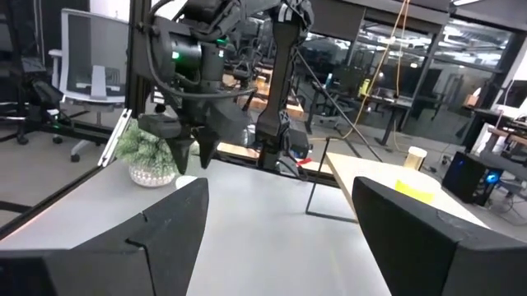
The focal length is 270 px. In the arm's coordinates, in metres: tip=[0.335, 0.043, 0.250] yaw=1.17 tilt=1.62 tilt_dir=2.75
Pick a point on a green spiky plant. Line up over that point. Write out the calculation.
Green spiky plant: at (142, 149)
Where the gripper would land: below the picture
Gap right in the picture ≈ -0.207 m
Gap up in the picture ≈ 0.370 m
Picture right, in the arm's axes = (cos(yaw), sin(yaw)) = (cos(1.17), sin(1.17)) = (0.390, 0.921)
Picture up, in the arm's axes = (-sin(yaw), cos(yaw)) = (-0.921, 0.390)
Move = gap right * picture right + gap up * picture up = -0.207 * (0.390, 0.921) + 0.370 * (-0.921, 0.390) = (-0.421, -0.046) m
Goal = tip + move = (0.335, 0.043) + (-0.421, -0.046) = (-0.086, -0.003) m
Length of the move = sqrt((-0.421)^2 + (-0.046)^2) = 0.424 m
Lined up to begin with (within 0.02 m)? 0.424 >= 0.02, so no
